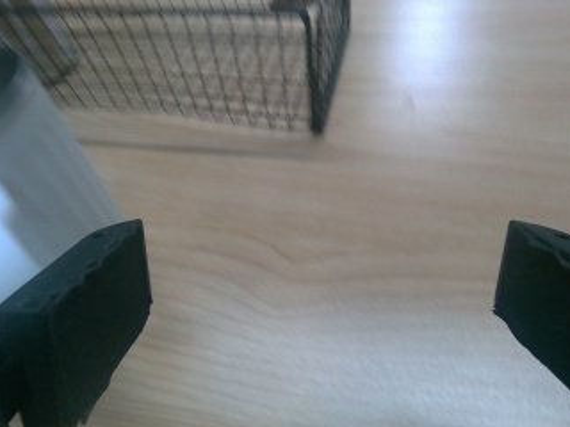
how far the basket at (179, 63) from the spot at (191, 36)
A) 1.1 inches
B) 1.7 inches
B

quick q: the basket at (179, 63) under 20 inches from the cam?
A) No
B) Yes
B

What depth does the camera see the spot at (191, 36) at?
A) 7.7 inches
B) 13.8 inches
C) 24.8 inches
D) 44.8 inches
B

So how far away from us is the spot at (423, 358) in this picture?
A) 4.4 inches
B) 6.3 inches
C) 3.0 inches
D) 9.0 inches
B

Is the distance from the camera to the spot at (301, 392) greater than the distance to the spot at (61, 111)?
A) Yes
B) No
B

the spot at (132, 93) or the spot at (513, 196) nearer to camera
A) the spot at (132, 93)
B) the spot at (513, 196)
B

